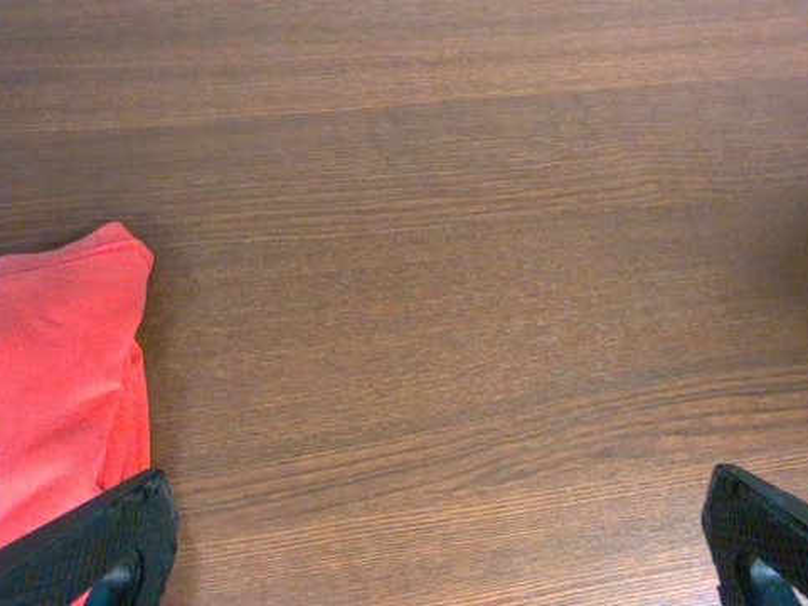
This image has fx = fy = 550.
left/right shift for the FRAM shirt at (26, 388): Left by 21cm
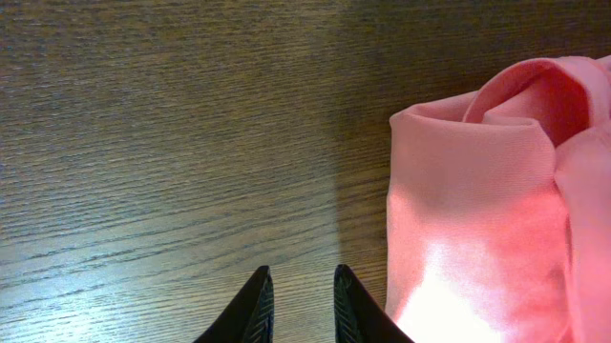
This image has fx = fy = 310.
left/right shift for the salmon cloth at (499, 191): Right by 6cm
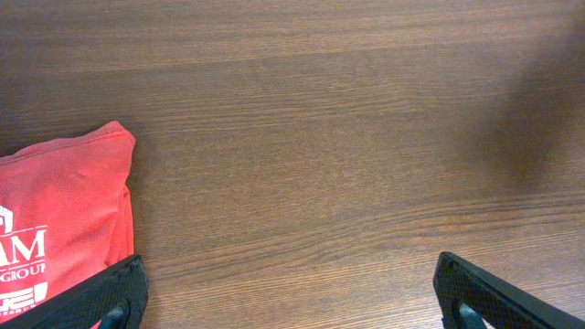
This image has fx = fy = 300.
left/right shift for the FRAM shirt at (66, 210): Left by 21cm
